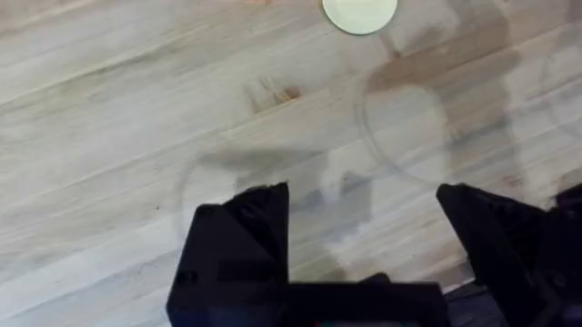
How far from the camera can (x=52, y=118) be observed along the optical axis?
0.458 metres

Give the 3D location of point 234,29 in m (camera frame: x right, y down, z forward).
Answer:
(-0.079, -0.200, 0.482)

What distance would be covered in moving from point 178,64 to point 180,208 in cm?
20.7

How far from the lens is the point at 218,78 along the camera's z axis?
0.479m

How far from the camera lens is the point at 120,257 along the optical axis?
461 millimetres

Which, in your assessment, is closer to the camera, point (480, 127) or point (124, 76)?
point (124, 76)

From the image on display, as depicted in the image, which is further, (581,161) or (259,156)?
(581,161)

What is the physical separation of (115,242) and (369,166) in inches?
14.93

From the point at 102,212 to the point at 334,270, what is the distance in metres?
0.339

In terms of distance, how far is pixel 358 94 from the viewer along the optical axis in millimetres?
496

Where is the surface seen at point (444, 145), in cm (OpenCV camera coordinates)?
(23.8, -3.2, 50.5)

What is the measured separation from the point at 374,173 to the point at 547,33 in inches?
14.17

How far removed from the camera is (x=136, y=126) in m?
0.467

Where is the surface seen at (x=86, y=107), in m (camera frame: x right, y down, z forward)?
(-0.281, -0.083, 0.462)

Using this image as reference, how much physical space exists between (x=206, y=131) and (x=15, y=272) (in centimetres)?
31.9

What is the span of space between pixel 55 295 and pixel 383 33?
600mm

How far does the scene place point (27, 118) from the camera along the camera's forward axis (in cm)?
45.5

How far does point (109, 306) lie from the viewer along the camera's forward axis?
458 mm

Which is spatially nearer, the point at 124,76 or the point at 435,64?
the point at 124,76

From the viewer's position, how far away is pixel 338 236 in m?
0.489

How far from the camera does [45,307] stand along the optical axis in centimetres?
45.1
